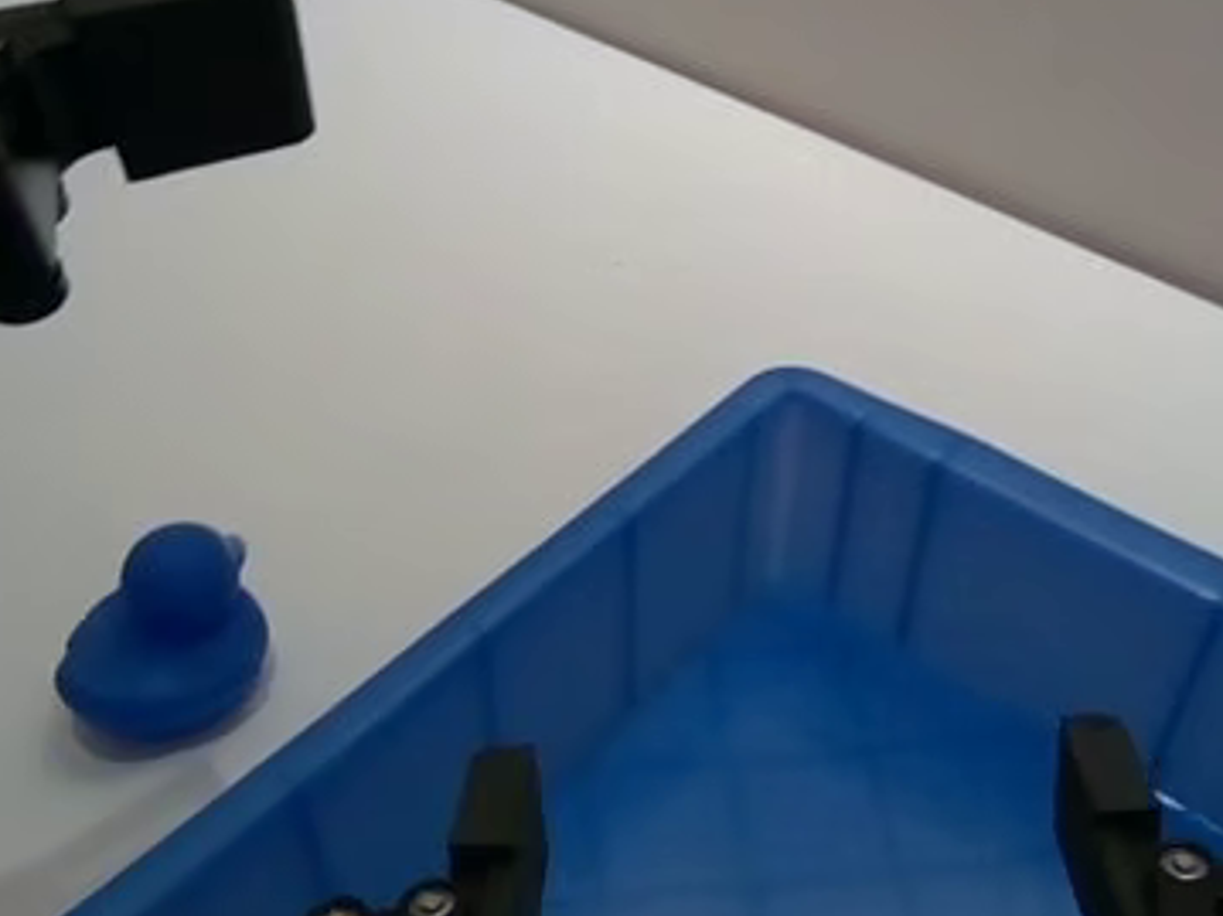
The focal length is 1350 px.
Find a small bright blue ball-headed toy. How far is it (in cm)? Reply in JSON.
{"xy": [165, 658], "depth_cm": 32.0}
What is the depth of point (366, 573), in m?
0.38
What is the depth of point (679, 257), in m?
0.51
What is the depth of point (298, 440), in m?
0.42
